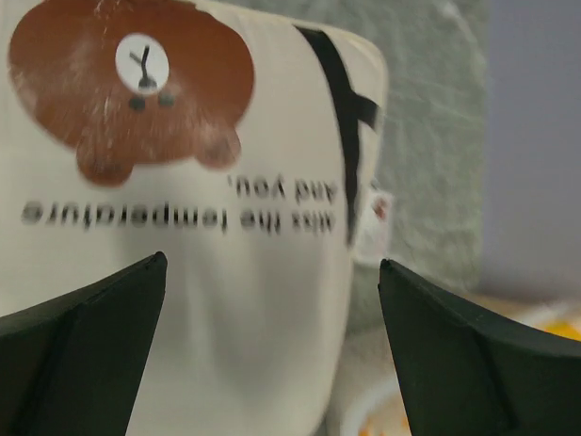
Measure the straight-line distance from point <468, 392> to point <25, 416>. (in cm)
about 8.9 cm
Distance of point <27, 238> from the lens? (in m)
about 0.155 m
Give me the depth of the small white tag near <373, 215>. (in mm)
about 345 mm
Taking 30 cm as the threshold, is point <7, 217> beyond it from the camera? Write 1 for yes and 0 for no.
0
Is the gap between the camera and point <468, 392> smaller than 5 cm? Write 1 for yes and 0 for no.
0
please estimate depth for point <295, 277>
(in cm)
about 20.8 cm
